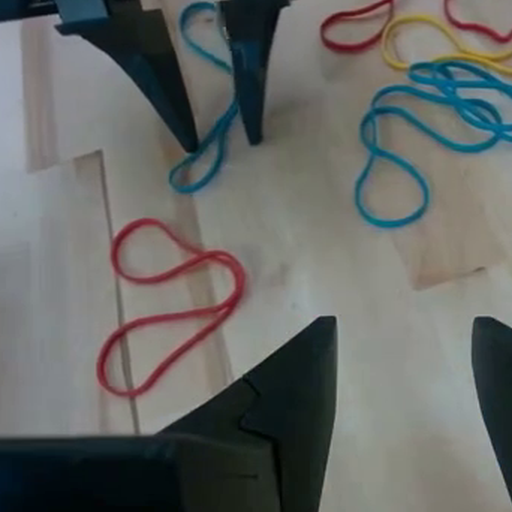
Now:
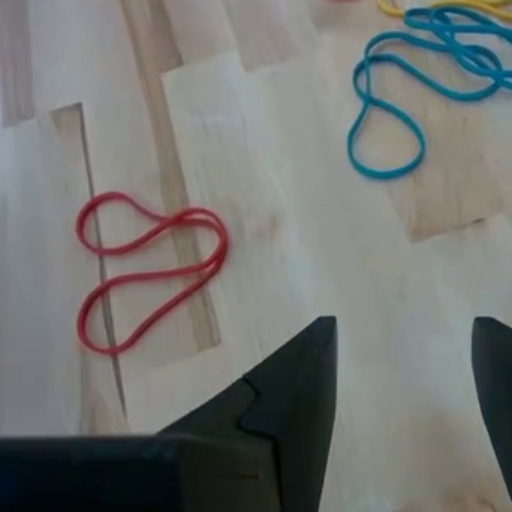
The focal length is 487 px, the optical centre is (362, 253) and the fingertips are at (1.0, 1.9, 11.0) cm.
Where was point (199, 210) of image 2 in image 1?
[216, 252]
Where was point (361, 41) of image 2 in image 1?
[368, 93]
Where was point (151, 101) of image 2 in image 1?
[168, 148]
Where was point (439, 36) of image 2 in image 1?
[442, 91]
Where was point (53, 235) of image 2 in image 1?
[74, 280]
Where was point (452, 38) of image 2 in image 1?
[454, 92]
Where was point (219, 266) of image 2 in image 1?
[233, 308]
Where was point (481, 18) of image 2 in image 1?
[482, 73]
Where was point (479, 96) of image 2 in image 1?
[480, 148]
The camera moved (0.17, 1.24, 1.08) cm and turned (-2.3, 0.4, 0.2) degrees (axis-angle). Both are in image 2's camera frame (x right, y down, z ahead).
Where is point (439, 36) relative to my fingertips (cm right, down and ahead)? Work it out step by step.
Same point in image 1: (442, 91)
Lens distortion: small
Corrected for the turn = (442, 91) rotated by (2.3, -0.4, -0.2) degrees = (439, 69)
Shift in y = 69 - 36 = 33 px
Pixels from centre = 69 - 253 = -184 px
Depth = (focal length · move down - pixels from centre · move ahead) / shift = (487 · 1.24 - (-184) · 1.08) / 33 = (603.88 - (-198.72)) / 33 = 802.6 / 33 = 24.3 cm
Right of the camera = (x - centre x) · depth / focal length = (439 - 362) · 24.3 / 487 = 3.8 cm
Down from the camera = (y - centre y) · depth / focal length = (36 - 253) · 24.3 / 487 = -10.8 cm
Offset = (right, down, depth) - fingertips = (3.8, -10.8, 24.3) - (1.0, 1.9, 11.0) = (2.8, -12.7, 13.3) cm
Is that point where the fingertips would close? no
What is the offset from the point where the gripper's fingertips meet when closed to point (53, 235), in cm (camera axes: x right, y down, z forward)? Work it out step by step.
Same point in image 1: (74, 280)
Lens distortion: small
Corrected for the turn = (74, 280) rotated by (2.3, -0.4, -0.2) degrees = (70, 262)
Shift in y = 262 - 235 = 27 px
Pixels from centre = 262 - 253 = 9 px
Depth = (focal length · move down - pixels from centre · move ahead) / shift = (487 · 1.24 - 9 · 1.08) / 27 = (603.88 - 9.72) / 27 = 594.16 / 27 = 22.0 cm
Right of the camera = (x - centre x) · depth / focal length = (53 - 362) · 22.0 / 487 = -14.0 cm
Down from the camera = (y - centre y) · depth / focal length = (235 - 253) · 22.0 / 487 = -0.8 cm
Offset = (right, down, depth) - fingertips = (-14.0, -0.8, 22.0) - (1.0, 1.9, 11.0) = (-15.0, -2.7, 11.0) cm
Is that point where the fingertips would close? no
